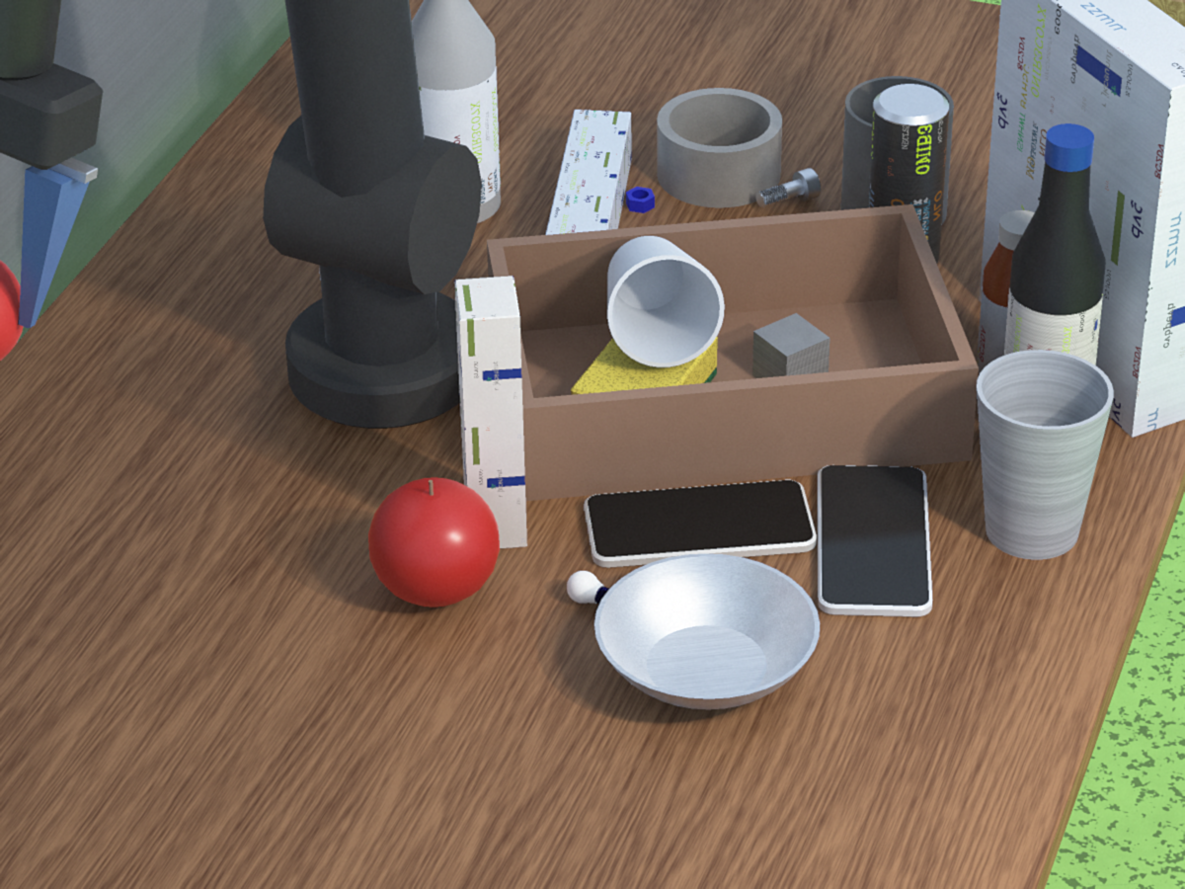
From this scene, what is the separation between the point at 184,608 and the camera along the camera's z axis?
1971 millimetres

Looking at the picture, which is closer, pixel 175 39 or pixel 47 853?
pixel 47 853

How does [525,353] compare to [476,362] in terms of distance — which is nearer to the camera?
[476,362]

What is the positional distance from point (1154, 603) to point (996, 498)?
38.68 inches

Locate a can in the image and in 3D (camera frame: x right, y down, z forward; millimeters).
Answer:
[910, 154], at (222, -202, 2192)

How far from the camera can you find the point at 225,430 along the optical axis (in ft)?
6.960

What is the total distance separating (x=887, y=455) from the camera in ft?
6.799

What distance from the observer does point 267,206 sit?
206.4cm

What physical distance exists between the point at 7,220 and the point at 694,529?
585 millimetres

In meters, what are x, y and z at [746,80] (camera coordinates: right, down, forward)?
(0.122, -0.288, 2.486)

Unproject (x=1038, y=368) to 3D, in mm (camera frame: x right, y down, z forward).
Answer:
(283, -48, 1993)

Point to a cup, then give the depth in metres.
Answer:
(662, 303), 2.164 metres

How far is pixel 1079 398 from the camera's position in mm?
1990

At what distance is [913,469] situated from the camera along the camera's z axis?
6.769ft

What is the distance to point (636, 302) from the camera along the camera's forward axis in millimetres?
2161

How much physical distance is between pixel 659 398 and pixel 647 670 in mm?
199

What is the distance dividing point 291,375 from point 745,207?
0.397 meters

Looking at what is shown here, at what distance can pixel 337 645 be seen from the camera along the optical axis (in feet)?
6.367

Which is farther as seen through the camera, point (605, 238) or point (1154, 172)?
point (605, 238)
